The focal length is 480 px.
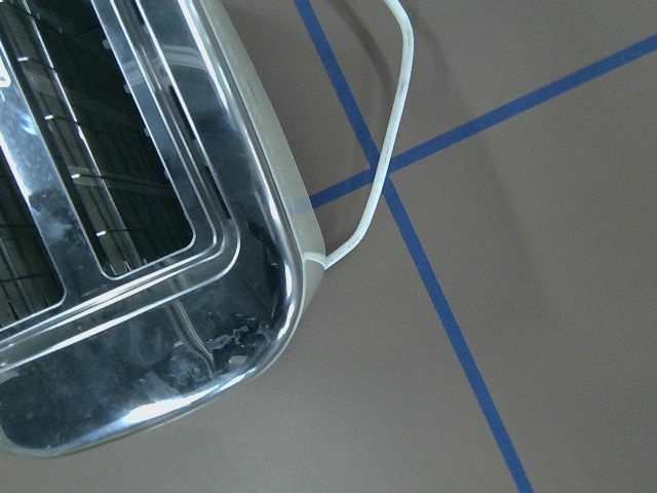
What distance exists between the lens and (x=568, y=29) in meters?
0.33

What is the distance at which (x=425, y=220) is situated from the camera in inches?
13.65

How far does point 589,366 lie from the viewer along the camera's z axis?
0.35 meters

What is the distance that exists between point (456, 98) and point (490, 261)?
0.12m

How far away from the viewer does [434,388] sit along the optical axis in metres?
0.35

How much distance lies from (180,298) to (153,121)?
0.210 ft

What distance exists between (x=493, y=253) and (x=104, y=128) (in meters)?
0.26

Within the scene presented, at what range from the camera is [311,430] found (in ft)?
1.18

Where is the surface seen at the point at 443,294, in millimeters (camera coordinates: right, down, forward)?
(85, 34, 349)

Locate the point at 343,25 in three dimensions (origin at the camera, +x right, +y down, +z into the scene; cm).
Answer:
(1.1, -16.0, 34.2)

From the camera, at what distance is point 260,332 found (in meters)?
0.17

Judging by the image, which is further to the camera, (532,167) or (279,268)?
(532,167)

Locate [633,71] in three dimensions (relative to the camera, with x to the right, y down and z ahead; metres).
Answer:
(0.215, -0.125, 0.333)

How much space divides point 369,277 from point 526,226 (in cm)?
11.9

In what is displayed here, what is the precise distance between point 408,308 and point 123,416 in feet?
0.72

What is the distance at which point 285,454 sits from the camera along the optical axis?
362mm

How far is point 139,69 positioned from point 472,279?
26.2 cm

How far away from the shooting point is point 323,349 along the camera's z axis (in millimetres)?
356

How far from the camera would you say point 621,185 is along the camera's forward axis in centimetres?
33.8

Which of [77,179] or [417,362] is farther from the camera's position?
[417,362]
